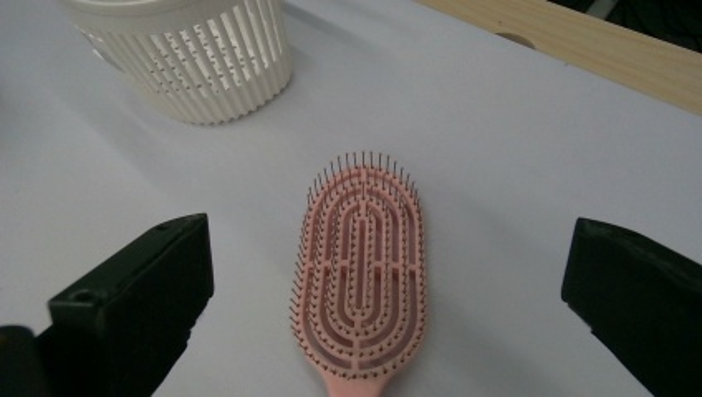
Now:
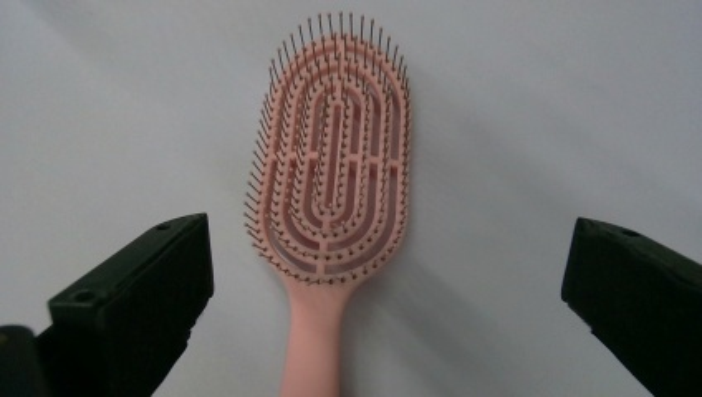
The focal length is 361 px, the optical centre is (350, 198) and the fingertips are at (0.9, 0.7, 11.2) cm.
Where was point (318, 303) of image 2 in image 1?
[354, 395]
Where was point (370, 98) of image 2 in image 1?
[389, 213]
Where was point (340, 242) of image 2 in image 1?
[370, 339]
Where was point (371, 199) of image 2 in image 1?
[395, 299]
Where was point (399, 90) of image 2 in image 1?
[413, 205]
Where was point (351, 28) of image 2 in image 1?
[371, 161]
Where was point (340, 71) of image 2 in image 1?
[363, 193]
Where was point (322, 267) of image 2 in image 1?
[356, 363]
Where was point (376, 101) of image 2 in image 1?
[394, 216]
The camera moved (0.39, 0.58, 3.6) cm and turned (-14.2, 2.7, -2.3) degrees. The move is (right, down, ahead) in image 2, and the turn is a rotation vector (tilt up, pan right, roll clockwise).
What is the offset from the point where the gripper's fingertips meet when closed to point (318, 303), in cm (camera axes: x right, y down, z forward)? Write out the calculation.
Match in image 1: (354, 395)
Lens distortion: small
Corrected for the turn = (354, 395) rotated by (14.2, -2.7, 2.3) degrees = (332, 291)
Shift in x = 332 - 318 = 14 px
Pixels from centre = 332 - 350 = -18 px
Depth = (focal length * move right - pixels from centre * move ahead) / shift = (361 * 0.39 - (-18) * 3.6) / 14 = (140.79 - (-64.8)) / 14 = 205.59 / 14 = 14.7 cm
Right of the camera = (x - centre x) * depth / focal length = (318 - 350) * 14.7 / 361 = -1.3 cm
Down from the camera = (y - centre y) * depth / focal length = (303 - 198) * 14.7 / 361 = 4.3 cm
Offset = (right, down, depth) - fingertips = (-1.3, 4.3, 14.7) - (0.9, 0.7, 11.2) = (-2.2, 3.6, 3.5) cm
Between the fingers? no
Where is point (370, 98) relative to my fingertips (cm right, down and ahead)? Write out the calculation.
Match in image 1: (389, 213)
Lens distortion: small
Corrected for the turn = (389, 213) rotated by (14.2, -2.7, 2.3) degrees = (374, 124)
Shift in y = 124 - 98 = 26 px
Pixels from centre = 124 - 198 = -74 px
Depth = (focal length * move down - pixels from centre * move ahead) / shift = (361 * 0.58 - (-74) * 3.6) / 26 = (209.38 - (-266.4)) / 26 = 475.78 / 26 = 18.3 cm
Right of the camera = (x - centre x) * depth / focal length = (370 - 350) * 18.3 / 361 = 1.0 cm
Down from the camera = (y - centre y) * depth / focal length = (98 - 198) * 18.3 / 361 = -5.1 cm
Offset = (right, down, depth) - fingertips = (1.0, -5.1, 18.3) - (0.9, 0.7, 11.2) = (0.1, -5.8, 7.1) cm
Between the fingers? no
